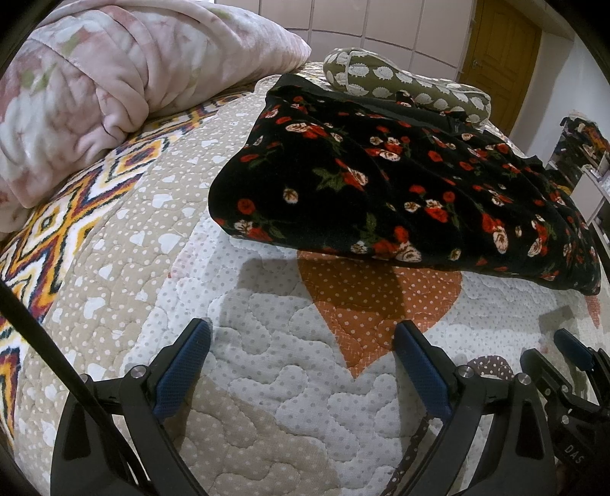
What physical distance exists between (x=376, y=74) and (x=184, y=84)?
35.2 cm

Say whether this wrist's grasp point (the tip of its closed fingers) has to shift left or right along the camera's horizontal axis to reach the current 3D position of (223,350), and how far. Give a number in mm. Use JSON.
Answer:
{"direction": "left", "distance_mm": 38}

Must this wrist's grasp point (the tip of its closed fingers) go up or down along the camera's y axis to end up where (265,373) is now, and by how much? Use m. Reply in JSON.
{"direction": "down", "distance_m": 0.019}

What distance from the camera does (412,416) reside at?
8.6 centimetres

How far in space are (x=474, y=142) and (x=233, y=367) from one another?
29.5cm

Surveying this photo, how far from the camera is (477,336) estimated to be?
11.3 centimetres

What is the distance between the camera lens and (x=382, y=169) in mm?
141

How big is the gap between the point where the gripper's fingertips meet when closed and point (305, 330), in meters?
0.018

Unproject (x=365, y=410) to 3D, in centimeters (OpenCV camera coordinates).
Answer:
(2.9, 7.1, 8.9)

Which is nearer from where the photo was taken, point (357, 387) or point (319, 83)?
point (357, 387)

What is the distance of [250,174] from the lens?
11.5 centimetres

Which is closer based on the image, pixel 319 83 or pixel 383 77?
pixel 383 77

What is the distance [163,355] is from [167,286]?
0.055 m

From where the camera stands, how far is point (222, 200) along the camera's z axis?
0.376 feet

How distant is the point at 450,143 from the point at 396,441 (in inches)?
9.61

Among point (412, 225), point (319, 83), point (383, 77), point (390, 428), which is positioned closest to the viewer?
point (390, 428)

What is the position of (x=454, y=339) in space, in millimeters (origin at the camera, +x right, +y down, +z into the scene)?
(90, 50, 112)

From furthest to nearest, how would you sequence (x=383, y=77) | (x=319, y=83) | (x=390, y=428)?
(x=319, y=83), (x=383, y=77), (x=390, y=428)

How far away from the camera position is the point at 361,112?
0.198 metres

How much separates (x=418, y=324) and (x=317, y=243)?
0.074 m

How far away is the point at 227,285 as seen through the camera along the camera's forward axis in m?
0.122

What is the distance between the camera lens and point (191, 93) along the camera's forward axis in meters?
0.305

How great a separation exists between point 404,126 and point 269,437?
242mm

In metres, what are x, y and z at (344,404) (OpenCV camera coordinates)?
(0.019, 0.068, 0.090)

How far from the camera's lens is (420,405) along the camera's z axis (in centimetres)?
8.9

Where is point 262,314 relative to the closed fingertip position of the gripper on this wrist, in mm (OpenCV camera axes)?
(-21, -5, -15)

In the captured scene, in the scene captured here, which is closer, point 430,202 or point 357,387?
point 357,387
